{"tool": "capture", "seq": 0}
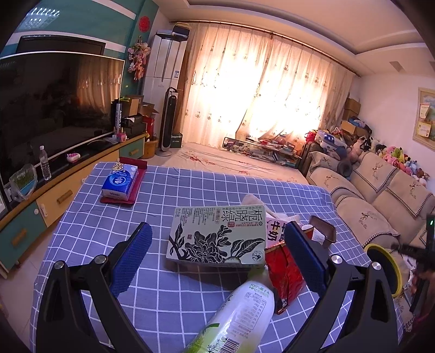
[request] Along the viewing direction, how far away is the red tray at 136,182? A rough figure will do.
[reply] 31 centimeters
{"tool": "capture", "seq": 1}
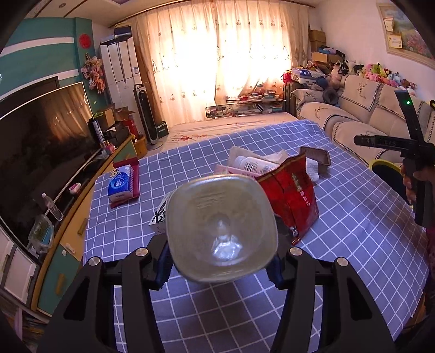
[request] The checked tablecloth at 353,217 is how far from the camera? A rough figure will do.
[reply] 20 centimeters
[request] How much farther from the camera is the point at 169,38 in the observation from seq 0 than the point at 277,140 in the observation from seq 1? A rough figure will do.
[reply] 128 centimeters
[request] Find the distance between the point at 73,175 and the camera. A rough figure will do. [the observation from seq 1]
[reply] 114 centimeters
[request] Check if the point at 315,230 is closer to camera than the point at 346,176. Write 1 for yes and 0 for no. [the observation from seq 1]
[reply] 1
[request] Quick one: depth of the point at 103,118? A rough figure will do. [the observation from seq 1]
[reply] 148 centimeters
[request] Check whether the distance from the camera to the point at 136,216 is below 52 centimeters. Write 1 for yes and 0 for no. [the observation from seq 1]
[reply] 1
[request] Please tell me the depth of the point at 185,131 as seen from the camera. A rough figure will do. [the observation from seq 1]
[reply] 210 centimeters
